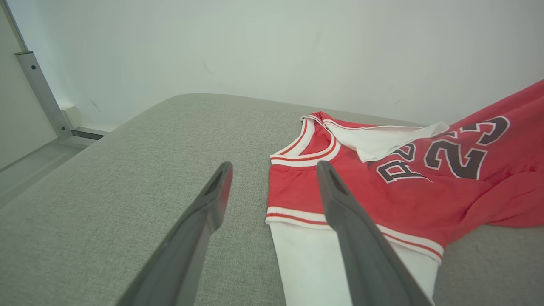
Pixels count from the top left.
1. What's the 3D distance pixel (x=285, y=85) to pixel (x=490, y=254)? Give it in centimeters. A rough figure will do. Number only.
58
2. What's the 3D distance pixel (x=437, y=209) to pixel (x=74, y=60)? Give it in centimeters. A rough figure will do. Number only.
108
3. What's the 3D distance pixel (x=294, y=36) to pixel (x=308, y=188)? Give it in centimeters. A rough figure will do. Number only.
50
